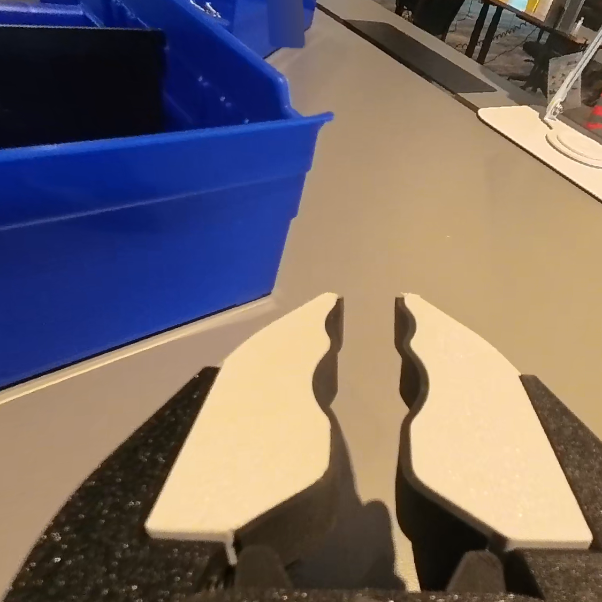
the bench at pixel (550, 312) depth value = 26.9 cm
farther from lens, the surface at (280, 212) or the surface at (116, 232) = the surface at (280, 212)
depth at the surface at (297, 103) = 43.9 cm
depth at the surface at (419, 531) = 6.9 cm
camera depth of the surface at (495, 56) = 466.0 cm
